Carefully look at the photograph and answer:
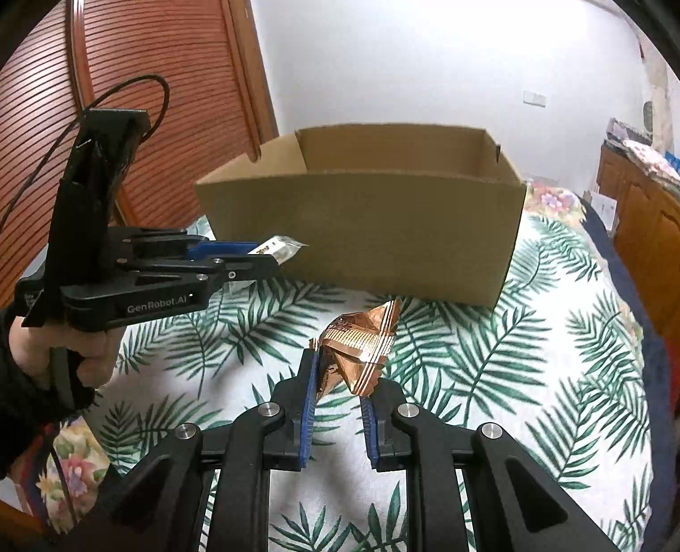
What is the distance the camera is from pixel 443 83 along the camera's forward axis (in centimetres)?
141.9

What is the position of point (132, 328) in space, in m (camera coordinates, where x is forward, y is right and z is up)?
(0.272, -0.264, -0.064)

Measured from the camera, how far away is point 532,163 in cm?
152.3

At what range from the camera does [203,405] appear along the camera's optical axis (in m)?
0.190

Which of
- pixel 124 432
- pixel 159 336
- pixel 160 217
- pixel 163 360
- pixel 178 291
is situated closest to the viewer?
pixel 178 291

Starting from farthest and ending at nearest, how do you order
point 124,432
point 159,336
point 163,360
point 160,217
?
point 160,217 > point 159,336 > point 163,360 > point 124,432

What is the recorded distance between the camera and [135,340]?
256 millimetres

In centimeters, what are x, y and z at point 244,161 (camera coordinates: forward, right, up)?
(32.2, -12.4, 15.0)

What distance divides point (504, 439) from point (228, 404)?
0.198 meters

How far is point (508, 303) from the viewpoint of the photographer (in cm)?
23.1

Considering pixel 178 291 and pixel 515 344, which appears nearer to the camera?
pixel 178 291

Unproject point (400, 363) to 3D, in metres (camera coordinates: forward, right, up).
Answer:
(0.204, 0.047, -0.068)

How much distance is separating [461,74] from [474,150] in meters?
1.644

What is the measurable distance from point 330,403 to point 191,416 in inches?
4.67

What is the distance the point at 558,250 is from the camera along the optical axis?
28.0 cm

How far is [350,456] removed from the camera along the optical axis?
0.151m

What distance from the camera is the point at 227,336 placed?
24.9 centimetres

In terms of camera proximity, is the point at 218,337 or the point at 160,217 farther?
the point at 160,217

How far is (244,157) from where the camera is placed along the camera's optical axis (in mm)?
322

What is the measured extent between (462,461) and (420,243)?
0.172 metres

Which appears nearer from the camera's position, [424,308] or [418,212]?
[418,212]

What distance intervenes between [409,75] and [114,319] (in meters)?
2.033

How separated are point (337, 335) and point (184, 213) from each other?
95.9 cm
